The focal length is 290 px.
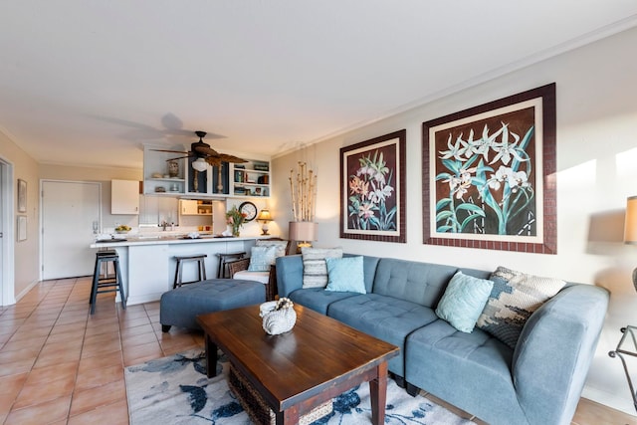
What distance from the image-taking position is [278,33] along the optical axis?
1910 mm

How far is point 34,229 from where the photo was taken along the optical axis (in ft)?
17.3

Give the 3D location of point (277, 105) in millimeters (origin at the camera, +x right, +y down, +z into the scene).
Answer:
(-447, -1163, 3148)

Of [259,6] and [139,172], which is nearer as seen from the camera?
[259,6]

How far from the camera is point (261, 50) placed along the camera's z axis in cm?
211

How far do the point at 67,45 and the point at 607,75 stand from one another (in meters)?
3.65

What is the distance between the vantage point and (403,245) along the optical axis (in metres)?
3.20

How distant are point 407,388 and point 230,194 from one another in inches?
165

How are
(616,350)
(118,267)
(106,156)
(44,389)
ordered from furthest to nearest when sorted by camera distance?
(106,156)
(118,267)
(44,389)
(616,350)

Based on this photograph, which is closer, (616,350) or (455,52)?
(616,350)

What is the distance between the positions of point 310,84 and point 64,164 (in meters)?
6.14

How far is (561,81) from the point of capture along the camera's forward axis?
6.94 ft

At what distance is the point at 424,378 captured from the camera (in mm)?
1869

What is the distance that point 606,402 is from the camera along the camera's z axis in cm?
188

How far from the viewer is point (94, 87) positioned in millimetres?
2650

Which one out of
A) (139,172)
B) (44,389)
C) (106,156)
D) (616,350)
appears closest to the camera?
(616,350)

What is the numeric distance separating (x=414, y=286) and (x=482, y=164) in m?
1.24

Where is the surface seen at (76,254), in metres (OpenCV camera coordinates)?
(-5.06, 0.87, 6.08)

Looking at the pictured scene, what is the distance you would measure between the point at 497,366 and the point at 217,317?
1875mm

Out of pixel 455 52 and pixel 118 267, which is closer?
pixel 455 52

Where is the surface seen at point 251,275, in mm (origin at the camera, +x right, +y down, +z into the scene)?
(-903, 843, 3912)

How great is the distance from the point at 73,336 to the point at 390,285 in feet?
10.7

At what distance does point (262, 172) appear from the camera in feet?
18.5
